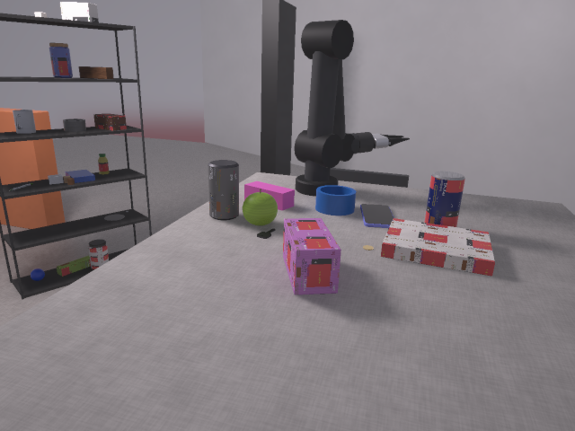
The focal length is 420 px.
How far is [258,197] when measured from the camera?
0.860 meters

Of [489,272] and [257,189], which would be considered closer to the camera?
[489,272]

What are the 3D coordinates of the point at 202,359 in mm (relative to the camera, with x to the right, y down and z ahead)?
(-97, 164, 477)

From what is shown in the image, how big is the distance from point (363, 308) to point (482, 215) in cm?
56.3

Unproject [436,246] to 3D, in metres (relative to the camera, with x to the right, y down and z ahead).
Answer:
(0.265, 0.055, 0.746)

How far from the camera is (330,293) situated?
62.7 centimetres

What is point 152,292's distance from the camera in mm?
615

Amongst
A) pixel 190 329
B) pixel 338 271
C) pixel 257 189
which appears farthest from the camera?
pixel 257 189

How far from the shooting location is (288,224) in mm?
698

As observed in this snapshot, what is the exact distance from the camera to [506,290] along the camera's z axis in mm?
655

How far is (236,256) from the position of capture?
0.742 m

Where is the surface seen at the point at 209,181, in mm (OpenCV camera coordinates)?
(-167, -72, 898)

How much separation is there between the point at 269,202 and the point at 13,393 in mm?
541

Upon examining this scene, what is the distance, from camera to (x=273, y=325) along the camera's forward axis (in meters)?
0.545

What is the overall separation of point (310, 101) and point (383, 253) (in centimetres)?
50.1

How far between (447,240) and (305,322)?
366 mm

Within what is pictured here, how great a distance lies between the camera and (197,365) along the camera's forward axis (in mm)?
466

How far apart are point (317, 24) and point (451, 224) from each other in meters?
0.574

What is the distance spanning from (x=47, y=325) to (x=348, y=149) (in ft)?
3.361

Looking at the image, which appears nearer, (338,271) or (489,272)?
(338,271)

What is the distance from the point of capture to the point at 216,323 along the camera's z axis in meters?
0.545

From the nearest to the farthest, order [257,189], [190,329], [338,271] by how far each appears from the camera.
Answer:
[190,329], [338,271], [257,189]

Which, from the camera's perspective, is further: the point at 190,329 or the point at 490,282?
the point at 490,282
